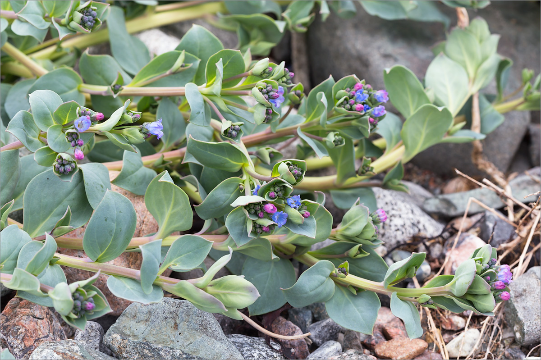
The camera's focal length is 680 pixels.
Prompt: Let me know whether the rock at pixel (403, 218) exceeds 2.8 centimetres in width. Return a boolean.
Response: true

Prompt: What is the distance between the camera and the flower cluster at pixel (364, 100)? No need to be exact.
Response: about 36 centimetres

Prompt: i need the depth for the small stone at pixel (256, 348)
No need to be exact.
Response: about 36 centimetres

